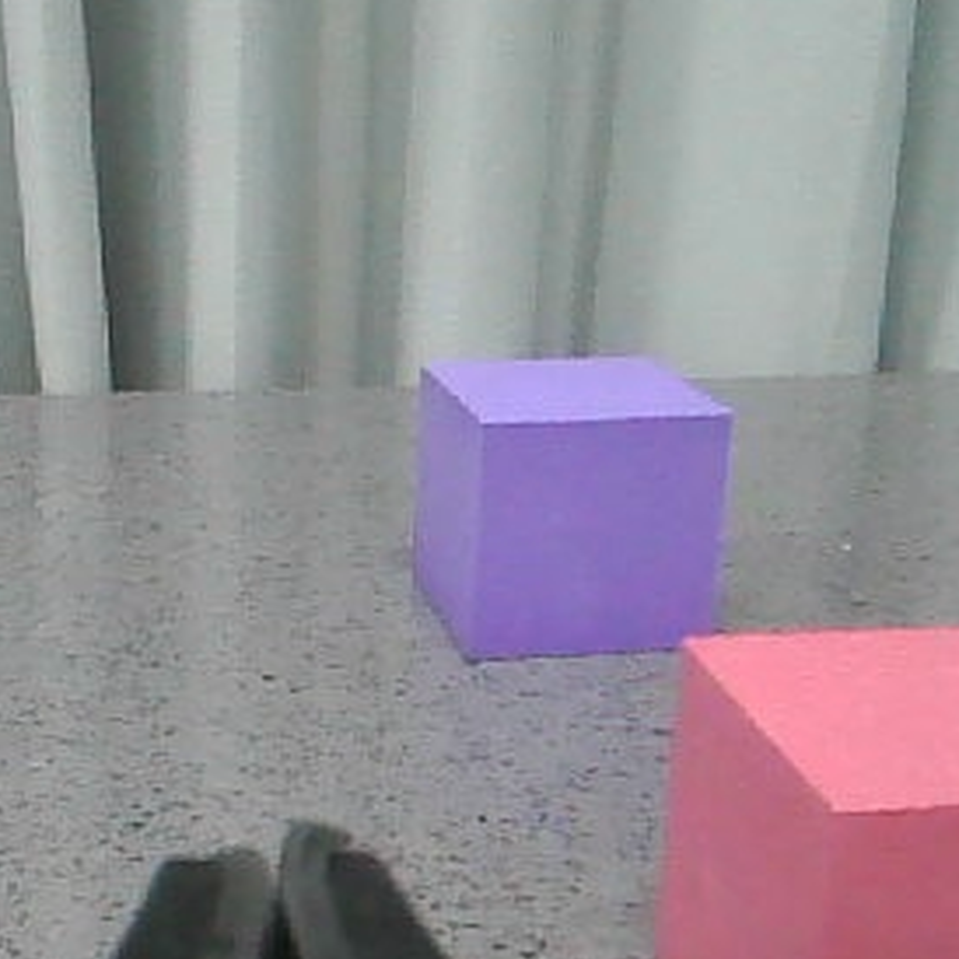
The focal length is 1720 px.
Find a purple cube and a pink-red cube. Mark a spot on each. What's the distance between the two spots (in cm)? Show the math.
Purple cube: at (568, 474), depth ≈ 40.3 cm
Pink-red cube: at (957, 883), depth ≈ 23.2 cm
Gap in the image plane ≈ 6.8 cm
Depth gap = 40.3 - 23.2 = 17.1 cm
Total distance = sqrt(gap in the image plane^2 + depth gap^2) = sqrt(6.8^2 + 17.1^2) = 18.4 cm
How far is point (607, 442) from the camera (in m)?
0.402
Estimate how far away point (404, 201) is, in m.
0.660
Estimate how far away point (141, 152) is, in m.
0.637
